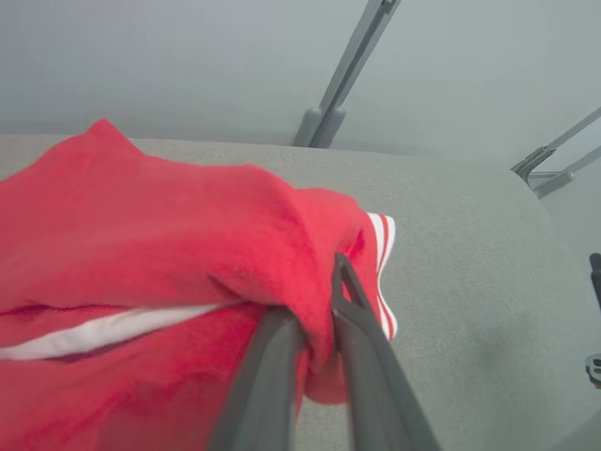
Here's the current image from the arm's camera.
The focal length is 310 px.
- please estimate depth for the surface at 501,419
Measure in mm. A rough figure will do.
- Seen from the camera, the surface at 501,419 lies at a depth of 362 mm.
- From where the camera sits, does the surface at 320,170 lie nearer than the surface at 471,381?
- no
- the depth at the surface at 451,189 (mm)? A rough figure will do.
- The image puts the surface at 451,189 at a depth of 587 mm.
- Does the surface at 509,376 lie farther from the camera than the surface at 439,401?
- yes
